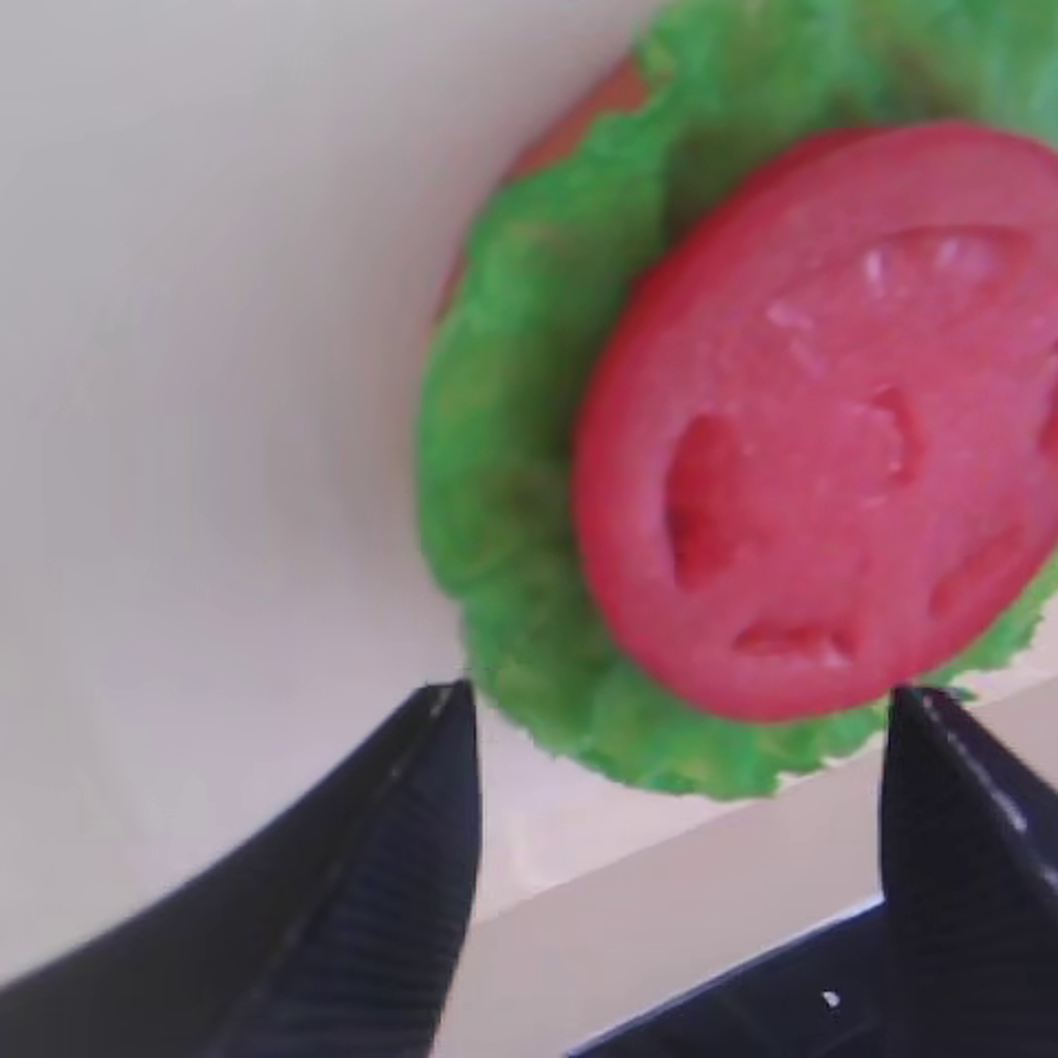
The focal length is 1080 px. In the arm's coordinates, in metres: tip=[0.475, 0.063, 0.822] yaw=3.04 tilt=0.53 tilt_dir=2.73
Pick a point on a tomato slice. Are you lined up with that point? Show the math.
Tomato slice: pixel (858, 397)
Going straight down, the gripper lands at: (634, 665)
Offset right in the picture ≈ 0.030 m
Offset up in the picture ≈ 0.029 m
Picture right, in the arm's axes = (cos(yaw), sin(yaw)) = (cos(3.04), sin(3.04)) = (-0.995, 0.101)
Picture up, in the arm's axes = (-sin(yaw), cos(yaw)) = (-0.101, -0.995)
Move = offset right × picture right + offset up × picture up = 0.030 × (-0.995, 0.101) + 0.029 × (-0.101, -0.995) = (-0.033, -0.026) m
Target = tip + move = (0.475, 0.063) + (-0.033, -0.026) = (0.442, 0.037) m
Length of the move = √((-0.033)² + (-0.026)²) = 0.042 m
Lined up (within 0.02 m)? 0.042 ≥ 0.02, so no
